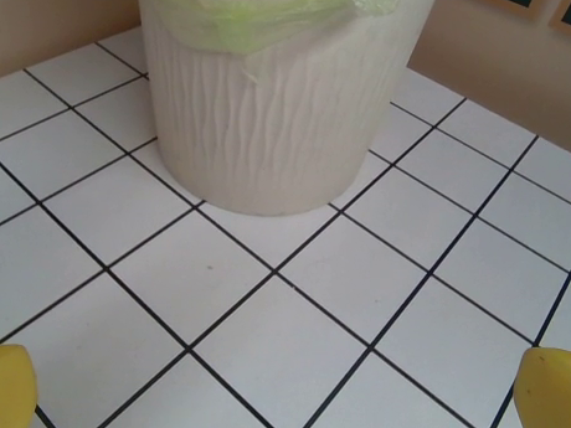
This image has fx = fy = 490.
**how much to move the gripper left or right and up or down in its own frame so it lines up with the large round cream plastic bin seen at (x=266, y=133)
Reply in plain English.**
Move the gripper 0.5 cm to the left and 5.5 cm down.

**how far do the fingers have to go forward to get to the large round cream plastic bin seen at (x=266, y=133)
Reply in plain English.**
Looks like 28.9 cm.

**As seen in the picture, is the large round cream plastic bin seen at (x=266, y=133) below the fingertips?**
No.

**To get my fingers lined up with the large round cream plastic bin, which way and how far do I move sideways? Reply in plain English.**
About 0.5 cm to the left, I think.

